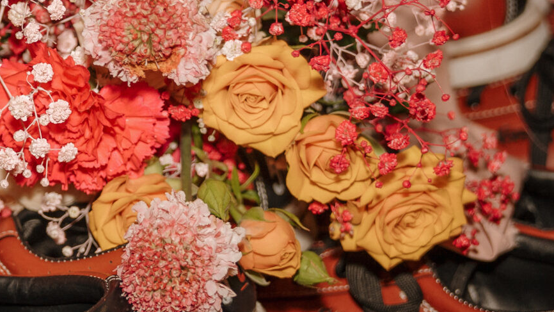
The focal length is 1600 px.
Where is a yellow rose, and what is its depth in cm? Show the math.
Location: (406, 212)
Endpoints: (345, 250), (462, 174)
Apparent size = sqrt((462 - 345)^2 + (250 - 174)^2) = 140 px
Physical size: about 5.9 cm
Depth = focal length * physical size / apparent size = 1600 * 5.9 / 140 = 67.4 cm
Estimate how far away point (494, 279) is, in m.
0.799
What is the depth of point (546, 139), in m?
0.854
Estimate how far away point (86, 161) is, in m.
0.684
